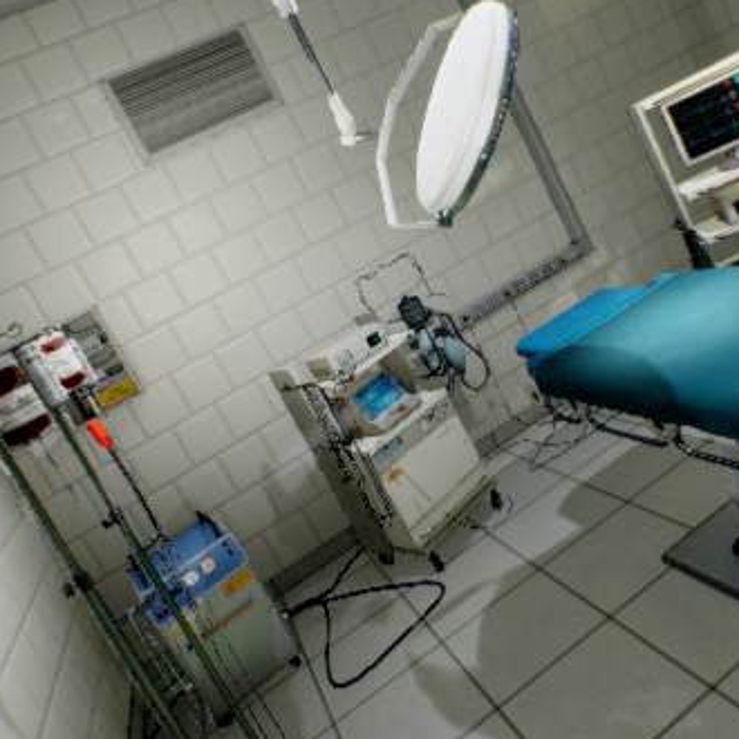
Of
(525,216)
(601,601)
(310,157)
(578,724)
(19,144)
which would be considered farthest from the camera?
(525,216)

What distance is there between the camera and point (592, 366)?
227cm

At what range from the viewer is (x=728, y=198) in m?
2.91

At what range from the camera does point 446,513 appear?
3436 millimetres

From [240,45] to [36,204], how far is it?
4.43 feet

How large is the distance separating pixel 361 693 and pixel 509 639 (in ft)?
2.08

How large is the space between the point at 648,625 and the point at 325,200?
2663 millimetres

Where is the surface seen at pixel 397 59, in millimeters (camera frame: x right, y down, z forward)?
(172, -1835, 4042)

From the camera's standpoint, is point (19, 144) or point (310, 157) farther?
point (310, 157)

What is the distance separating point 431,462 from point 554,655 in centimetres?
114

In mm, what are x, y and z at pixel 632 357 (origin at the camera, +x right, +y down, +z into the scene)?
(815, -46, 2166)

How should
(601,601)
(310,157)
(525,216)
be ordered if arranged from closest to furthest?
1. (601,601)
2. (310,157)
3. (525,216)

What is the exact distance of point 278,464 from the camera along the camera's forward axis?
4.07m

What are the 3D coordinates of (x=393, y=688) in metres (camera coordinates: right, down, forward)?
(0.10, 1.20, 2.88)

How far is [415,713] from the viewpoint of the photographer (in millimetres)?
2692

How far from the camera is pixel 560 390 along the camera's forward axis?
2410mm

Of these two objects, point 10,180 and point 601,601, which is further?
point 10,180

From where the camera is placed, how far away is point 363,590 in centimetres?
365

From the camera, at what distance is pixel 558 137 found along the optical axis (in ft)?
14.3

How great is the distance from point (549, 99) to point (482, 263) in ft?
3.77

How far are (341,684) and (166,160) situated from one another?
2.65 m

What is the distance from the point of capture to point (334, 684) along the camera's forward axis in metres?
3.08

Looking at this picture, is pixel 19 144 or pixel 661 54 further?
pixel 661 54
